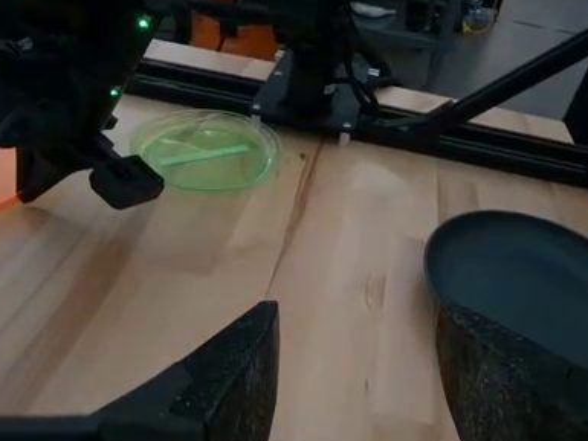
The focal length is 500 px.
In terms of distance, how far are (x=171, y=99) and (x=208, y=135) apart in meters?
0.095

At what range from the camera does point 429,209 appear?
507 mm

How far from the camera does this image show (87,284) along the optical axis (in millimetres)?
381

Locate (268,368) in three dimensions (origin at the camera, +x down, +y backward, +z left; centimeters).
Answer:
(2.7, -8.9, 0.5)

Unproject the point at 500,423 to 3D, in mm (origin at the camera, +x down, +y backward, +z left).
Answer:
(32, -75, -33)

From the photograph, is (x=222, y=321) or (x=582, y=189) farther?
(x=582, y=189)

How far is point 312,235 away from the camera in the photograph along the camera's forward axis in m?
0.455

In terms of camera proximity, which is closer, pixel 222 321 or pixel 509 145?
pixel 222 321

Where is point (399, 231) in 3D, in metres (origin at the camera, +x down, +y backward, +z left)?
(0.011, -0.474, -0.102)

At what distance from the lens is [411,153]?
1.959 ft

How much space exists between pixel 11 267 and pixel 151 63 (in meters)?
0.373

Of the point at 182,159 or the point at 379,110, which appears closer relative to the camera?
the point at 182,159

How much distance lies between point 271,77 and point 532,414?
2.040ft

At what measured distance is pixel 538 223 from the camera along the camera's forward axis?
1.511ft

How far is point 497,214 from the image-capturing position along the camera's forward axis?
465 mm

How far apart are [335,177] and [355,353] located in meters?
0.230

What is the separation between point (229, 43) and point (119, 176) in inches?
85.37

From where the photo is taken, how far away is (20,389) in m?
0.307

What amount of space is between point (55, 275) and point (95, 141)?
0.350 feet

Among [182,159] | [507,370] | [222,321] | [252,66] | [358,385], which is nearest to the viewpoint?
[507,370]

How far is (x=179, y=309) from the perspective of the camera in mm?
371

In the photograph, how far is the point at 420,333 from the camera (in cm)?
37.4

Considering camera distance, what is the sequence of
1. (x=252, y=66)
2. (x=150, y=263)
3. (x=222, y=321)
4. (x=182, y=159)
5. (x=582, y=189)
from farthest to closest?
(x=252, y=66)
(x=582, y=189)
(x=182, y=159)
(x=150, y=263)
(x=222, y=321)
